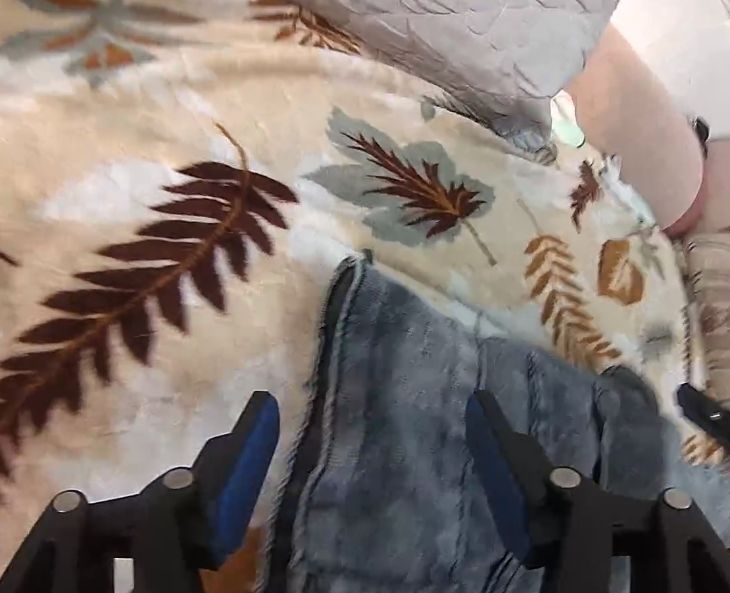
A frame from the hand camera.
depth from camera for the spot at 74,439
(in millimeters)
107mm
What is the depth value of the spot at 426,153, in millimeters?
299mm
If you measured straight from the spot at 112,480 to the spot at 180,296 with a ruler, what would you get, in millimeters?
77mm
